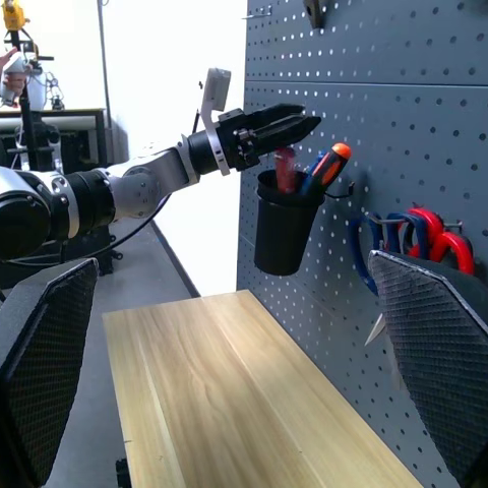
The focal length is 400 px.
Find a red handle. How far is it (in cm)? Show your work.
Location: (286, 168)
Edge pixels: (283, 149), (286, 192)
Size in the image = √((286 − 283)² + (192 − 149)²) = 43 px
True size ≈ 4.9 cm
Distance = focal length × true size ÷ size in the image = 400 × 4.9 ÷ 43 = 45.6 cm
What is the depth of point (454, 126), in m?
0.327
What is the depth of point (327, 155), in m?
0.428
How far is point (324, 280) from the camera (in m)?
0.557
